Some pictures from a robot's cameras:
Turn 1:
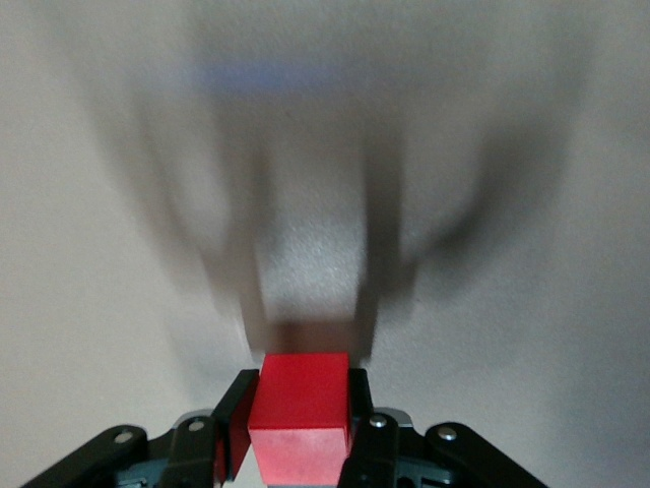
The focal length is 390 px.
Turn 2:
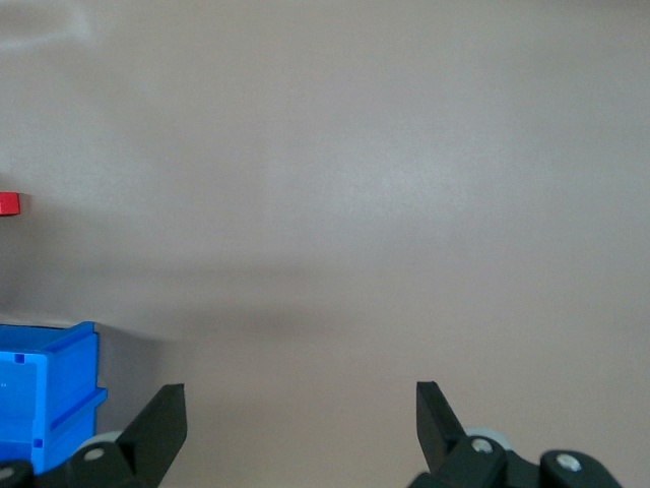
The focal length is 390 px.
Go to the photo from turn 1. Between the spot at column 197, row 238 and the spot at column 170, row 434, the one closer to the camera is the spot at column 170, row 434.
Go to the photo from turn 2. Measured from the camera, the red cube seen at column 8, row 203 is 63.3 cm away.
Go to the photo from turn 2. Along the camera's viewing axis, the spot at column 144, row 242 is 66.0 cm out.
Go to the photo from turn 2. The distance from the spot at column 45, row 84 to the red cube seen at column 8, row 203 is 20.4 cm.
